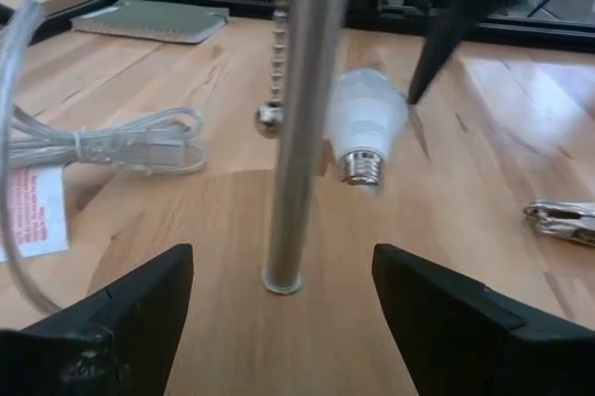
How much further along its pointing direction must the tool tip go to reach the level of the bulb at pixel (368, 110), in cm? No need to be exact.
Approx. 12 centimeters.

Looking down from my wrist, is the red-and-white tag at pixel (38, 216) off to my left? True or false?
True

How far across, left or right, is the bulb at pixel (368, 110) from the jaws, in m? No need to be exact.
It's 0.06 meters right.

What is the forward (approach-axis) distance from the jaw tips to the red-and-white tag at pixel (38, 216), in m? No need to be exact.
About 0.07 meters along the axis.

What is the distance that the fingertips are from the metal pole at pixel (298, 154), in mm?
Around 34 millimeters to the metal pole at pixel (298, 154).

